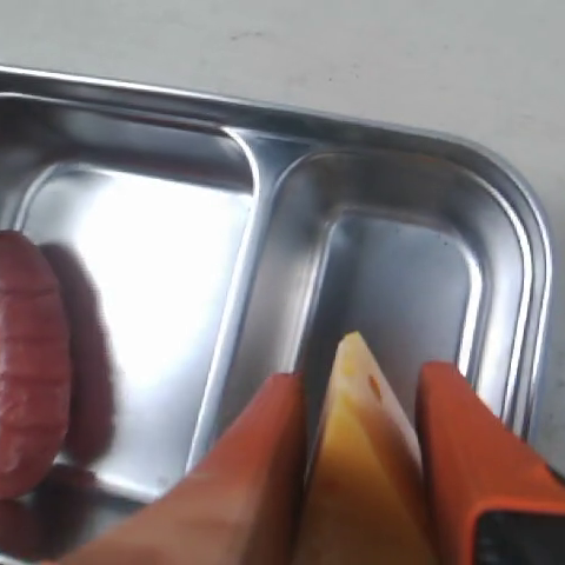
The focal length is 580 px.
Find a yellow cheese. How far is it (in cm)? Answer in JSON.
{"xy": [361, 472], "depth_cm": 9.7}
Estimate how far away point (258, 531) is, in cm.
7.2
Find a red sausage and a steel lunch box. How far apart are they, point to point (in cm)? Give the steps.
Red sausage: pixel (26, 366), depth ≈ 20.3 cm
Steel lunch box: pixel (520, 225), depth ≈ 16.0 cm
Difference in the image plane ≈ 16.7 cm
Depth difference = 20.3 - 16.0 = 4.3 cm
Total distance = √(difference in the image plane² + depth difference²) = √(16.7² + 4.3²) = 17.2 cm
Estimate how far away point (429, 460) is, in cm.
10.5
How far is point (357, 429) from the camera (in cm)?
10.1
